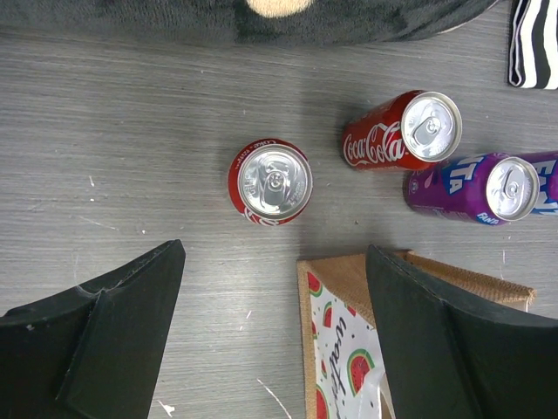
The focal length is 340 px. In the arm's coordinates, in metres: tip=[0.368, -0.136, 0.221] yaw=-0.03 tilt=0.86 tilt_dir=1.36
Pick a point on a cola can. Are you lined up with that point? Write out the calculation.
Cola can: at (270, 175)
Spot straight below the gripper: (234, 218)
Error right in the picture ≈ 0.016 m
Error up in the picture ≈ 0.038 m
Picture right, in the arm's axes = (cos(yaw), sin(yaw)) = (cos(-0.03), sin(-0.03)) = (1.000, -0.030)
Picture up, in the arm's axes = (-sin(yaw), cos(yaw)) = (0.030, 1.000)
Move = error right · picture right + error up · picture up = 0.016 · (1.000, -0.030) + 0.038 · (0.030, 1.000) = (0.017, 0.038) m
New position = tip + move = (0.368, -0.136) + (0.017, 0.038) = (0.385, -0.098) m
Length of the move = √(0.017² + 0.038²) = 0.042 m
Lined up (within 0.02 m)? 0.042 ≥ 0.02, so no
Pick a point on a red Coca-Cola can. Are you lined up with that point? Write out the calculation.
Red Coca-Cola can: at (411, 133)
Spot straight below the gripper: (234, 218)
Error right in the picture ≈ 0.126 m
Error up in the picture ≈ 0.074 m
Picture right, in the arm's axes = (cos(yaw), sin(yaw)) = (cos(-0.03), sin(-0.03)) = (1.000, -0.030)
Picture up, in the arm's axes = (-sin(yaw), cos(yaw)) = (0.030, 1.000)
Move = error right · picture right + error up · picture up = 0.126 · (1.000, -0.030) + 0.074 · (0.030, 1.000) = (0.128, 0.070) m
New position = tip + move = (0.368, -0.136) + (0.128, 0.070) = (0.496, -0.066) m
Length of the move = √(0.128² + 0.070²) = 0.146 m
Lined up (within 0.02 m)? 0.146 ≥ 0.02, so no
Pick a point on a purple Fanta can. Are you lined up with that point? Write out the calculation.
Purple Fanta can: at (491, 189)
Spot straight below the gripper: (234, 218)
Error right in the picture ≈ 0.202 m
Error up in the picture ≈ 0.032 m
Picture right, in the arm's axes = (cos(yaw), sin(yaw)) = (cos(-0.03), sin(-0.03)) = (1.000, -0.030)
Picture up, in the arm's axes = (-sin(yaw), cos(yaw)) = (0.030, 1.000)
Move = error right · picture right + error up · picture up = 0.202 · (1.000, -0.030) + 0.032 · (0.030, 1.000) = (0.203, 0.026) m
New position = tip + move = (0.368, -0.136) + (0.203, 0.026) = (0.571, -0.110) m
Length of the move = √(0.203² + 0.026²) = 0.205 m
Lined up (within 0.02 m)? 0.205 ≥ 0.02, so no
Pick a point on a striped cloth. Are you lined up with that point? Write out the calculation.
Striped cloth: at (534, 48)
Spot straight below the gripper: (234, 218)
Error right in the picture ≈ 0.345 m
Error up in the picture ≈ 0.201 m
Picture right, in the arm's axes = (cos(yaw), sin(yaw)) = (cos(-0.03), sin(-0.03)) = (1.000, -0.030)
Picture up, in the arm's axes = (-sin(yaw), cos(yaw)) = (0.030, 1.000)
Move = error right · picture right + error up · picture up = 0.345 · (1.000, -0.030) + 0.201 · (0.030, 1.000) = (0.351, 0.191) m
New position = tip + move = (0.368, -0.136) + (0.351, 0.191) = (0.719, 0.055) m
Length of the move = √(0.351² + 0.191²) = 0.400 m
Lined up (within 0.02 m)? 0.400 ≥ 0.02, so no
